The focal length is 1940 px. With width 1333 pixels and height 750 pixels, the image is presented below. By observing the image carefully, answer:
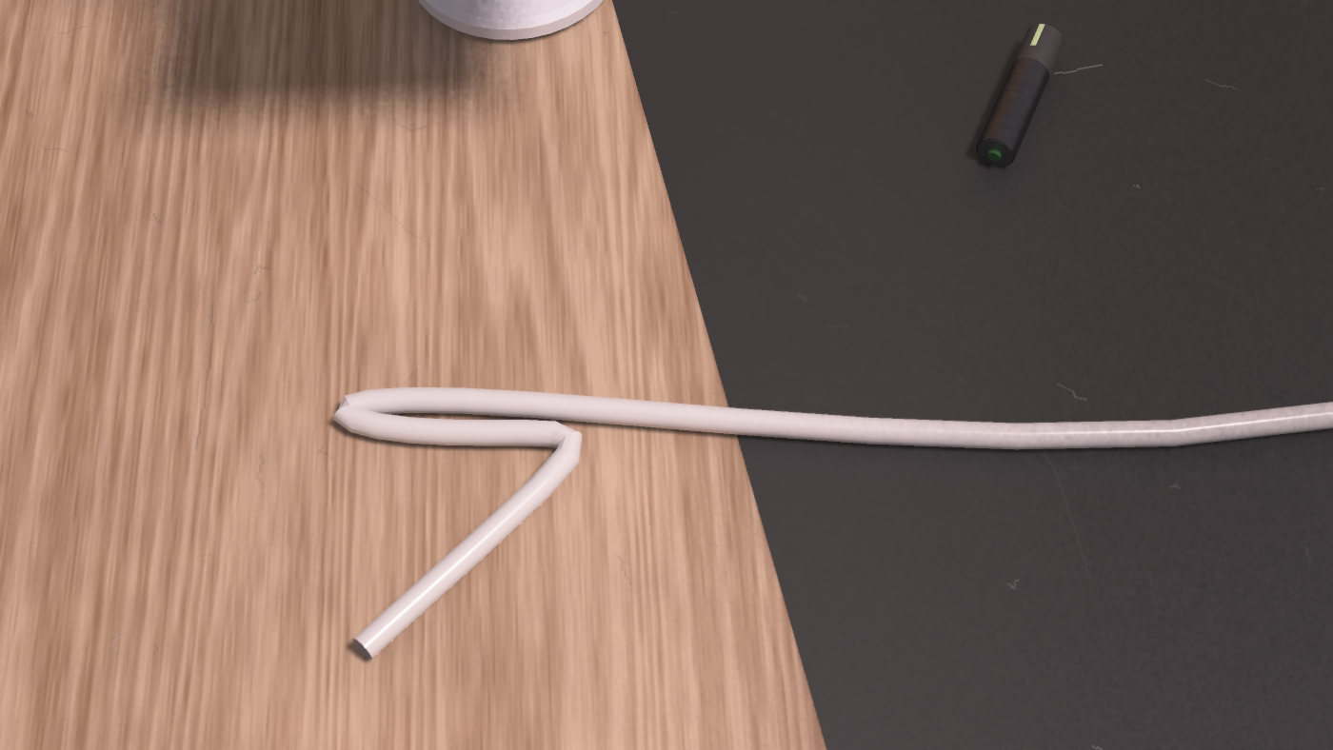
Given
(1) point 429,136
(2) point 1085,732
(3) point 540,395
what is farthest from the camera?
(1) point 429,136

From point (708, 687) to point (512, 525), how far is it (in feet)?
0.19

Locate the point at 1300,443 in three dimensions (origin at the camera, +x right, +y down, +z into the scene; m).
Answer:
(0.151, 0.016, 0.461)

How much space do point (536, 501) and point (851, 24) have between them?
174 mm

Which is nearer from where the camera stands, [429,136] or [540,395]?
[540,395]

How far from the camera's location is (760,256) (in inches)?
19.42

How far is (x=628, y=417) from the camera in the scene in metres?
0.46

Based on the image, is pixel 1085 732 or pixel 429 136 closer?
pixel 1085 732

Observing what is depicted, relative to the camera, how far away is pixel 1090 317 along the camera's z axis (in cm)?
48.2

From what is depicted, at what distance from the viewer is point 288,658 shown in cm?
43.4

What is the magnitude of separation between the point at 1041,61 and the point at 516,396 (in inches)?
6.68

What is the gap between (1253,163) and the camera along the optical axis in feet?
1.67

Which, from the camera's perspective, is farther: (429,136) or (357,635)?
(429,136)

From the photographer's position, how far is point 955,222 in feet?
1.64

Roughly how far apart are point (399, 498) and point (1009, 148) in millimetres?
180

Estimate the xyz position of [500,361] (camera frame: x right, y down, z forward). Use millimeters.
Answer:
(-41, -3, 477)

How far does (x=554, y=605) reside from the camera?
44.1 centimetres

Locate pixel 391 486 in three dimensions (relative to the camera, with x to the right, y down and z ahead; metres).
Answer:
(-0.065, 0.026, 0.458)

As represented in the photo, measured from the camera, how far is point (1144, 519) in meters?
0.45

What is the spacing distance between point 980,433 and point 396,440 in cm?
13.8

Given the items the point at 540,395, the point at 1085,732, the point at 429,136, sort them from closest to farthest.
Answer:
the point at 1085,732, the point at 540,395, the point at 429,136

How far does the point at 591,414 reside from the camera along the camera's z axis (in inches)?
18.19

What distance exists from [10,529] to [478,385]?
0.11 metres
